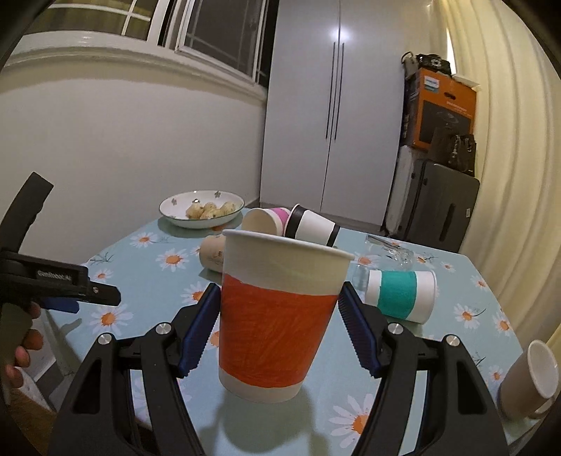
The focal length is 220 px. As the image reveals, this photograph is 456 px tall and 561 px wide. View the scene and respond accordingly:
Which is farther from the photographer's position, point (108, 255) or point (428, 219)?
point (428, 219)

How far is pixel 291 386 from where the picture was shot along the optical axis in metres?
0.099

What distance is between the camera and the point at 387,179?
1.411 m

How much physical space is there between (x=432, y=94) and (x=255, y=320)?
1.483m

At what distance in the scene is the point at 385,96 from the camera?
1.165 meters

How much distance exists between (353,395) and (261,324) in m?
0.155

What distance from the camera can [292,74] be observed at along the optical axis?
1293 millimetres

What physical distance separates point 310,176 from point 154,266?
4.733 ft

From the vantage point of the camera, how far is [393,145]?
51.14 inches

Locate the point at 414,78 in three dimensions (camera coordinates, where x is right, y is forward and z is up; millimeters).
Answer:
(904, 928, 1024)

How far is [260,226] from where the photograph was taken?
37.4 centimetres

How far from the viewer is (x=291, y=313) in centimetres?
9.1

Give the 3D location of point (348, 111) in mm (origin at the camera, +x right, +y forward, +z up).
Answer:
(505, 1301, 869)

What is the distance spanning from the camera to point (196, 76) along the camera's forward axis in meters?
0.728

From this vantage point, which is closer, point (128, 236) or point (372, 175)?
point (128, 236)

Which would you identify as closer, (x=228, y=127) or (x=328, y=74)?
(x=228, y=127)

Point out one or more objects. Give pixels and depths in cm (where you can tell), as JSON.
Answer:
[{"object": "tipped glass", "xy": [389, 253]}, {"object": "beige mug", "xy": [529, 382]}, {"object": "orange-banded paper cup", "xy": [277, 316], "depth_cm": 9.1}, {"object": "teal-banded cup", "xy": [396, 295], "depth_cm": 22.6}, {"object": "pink cup", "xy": [267, 221], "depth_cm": 36.6}, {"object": "daisy tablecloth", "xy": [466, 315]}]

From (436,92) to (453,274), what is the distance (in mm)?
1196
